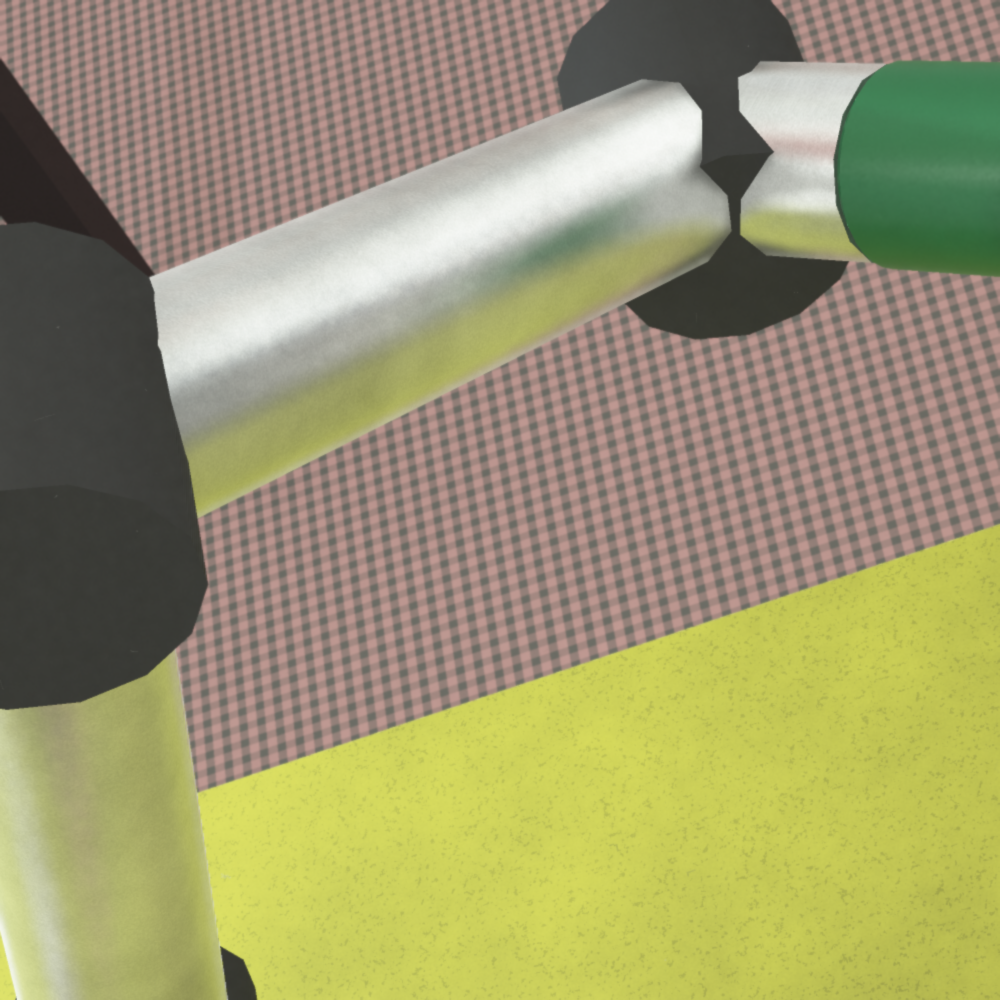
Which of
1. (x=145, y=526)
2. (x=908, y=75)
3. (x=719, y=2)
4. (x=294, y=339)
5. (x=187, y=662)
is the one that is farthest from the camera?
(x=187, y=662)

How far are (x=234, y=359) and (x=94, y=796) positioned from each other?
0.12 meters

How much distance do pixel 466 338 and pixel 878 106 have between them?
15.2 centimetres

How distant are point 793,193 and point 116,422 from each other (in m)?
0.28

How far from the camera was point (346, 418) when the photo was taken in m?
0.77

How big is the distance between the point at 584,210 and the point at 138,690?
0.644 ft

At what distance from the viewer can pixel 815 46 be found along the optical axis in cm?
235.6

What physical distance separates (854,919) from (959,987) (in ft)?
0.15

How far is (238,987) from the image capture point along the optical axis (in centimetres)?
94.7

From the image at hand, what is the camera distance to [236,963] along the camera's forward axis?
95.4 cm

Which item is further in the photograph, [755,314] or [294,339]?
[755,314]

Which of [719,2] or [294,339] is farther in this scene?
[719,2]

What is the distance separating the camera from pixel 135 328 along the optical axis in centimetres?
71.2

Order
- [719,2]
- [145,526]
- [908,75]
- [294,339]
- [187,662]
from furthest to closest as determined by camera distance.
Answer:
[187,662], [719,2], [908,75], [294,339], [145,526]

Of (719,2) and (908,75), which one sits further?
(719,2)

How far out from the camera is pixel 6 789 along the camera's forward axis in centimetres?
76.5

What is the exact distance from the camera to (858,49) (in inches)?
92.01

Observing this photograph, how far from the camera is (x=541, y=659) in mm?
2108

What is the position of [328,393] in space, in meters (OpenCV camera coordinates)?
(-0.043, -0.026, 0.758)

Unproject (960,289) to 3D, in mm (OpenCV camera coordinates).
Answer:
(327, -149, 2162)

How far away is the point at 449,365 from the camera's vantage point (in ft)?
2.64

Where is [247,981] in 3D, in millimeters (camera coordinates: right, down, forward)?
(-79, 151, 955)

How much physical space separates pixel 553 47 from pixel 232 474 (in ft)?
5.81
